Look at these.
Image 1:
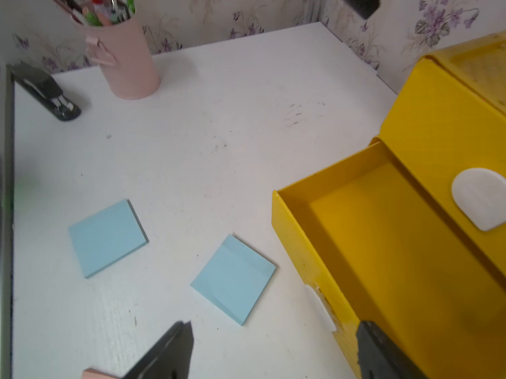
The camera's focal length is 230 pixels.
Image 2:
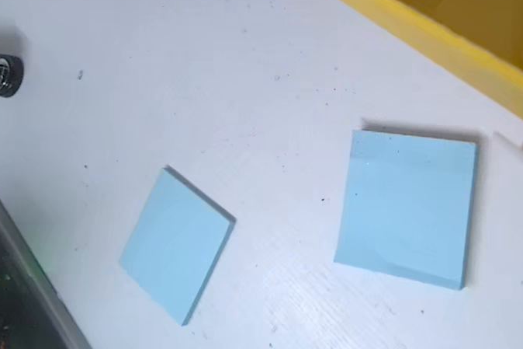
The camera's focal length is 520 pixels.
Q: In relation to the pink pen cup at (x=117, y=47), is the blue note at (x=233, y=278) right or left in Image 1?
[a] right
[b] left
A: [a] right
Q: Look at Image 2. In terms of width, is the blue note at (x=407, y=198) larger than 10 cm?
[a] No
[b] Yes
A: [a] No
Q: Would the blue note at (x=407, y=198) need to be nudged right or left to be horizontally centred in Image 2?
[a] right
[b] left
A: [b] left
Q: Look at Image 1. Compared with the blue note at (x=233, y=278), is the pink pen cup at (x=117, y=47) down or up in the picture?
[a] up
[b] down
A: [a] up
